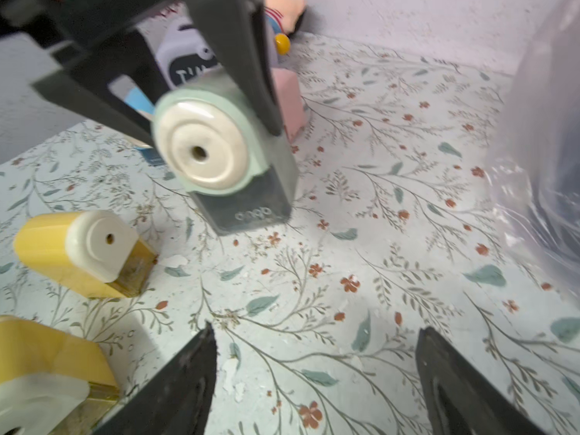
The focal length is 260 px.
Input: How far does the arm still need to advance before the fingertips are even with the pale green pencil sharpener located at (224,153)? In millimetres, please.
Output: 64 mm.
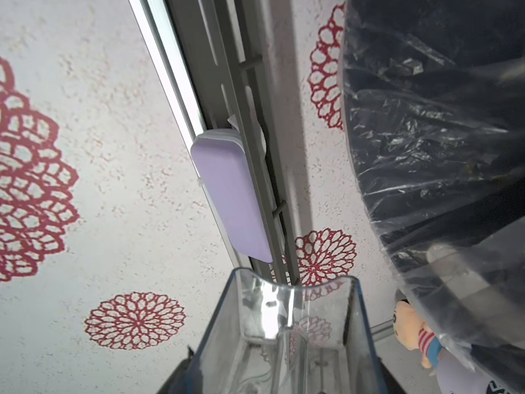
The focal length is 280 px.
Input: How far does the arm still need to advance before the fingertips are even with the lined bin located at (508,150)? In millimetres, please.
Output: 114 mm.
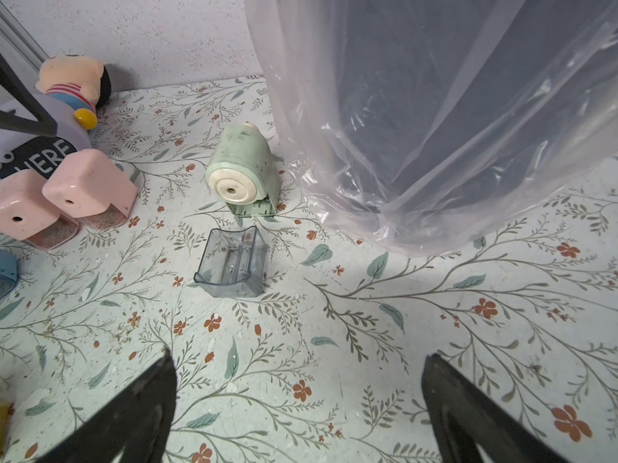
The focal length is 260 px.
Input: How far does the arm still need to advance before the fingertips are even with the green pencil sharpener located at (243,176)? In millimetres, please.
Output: 178 mm.
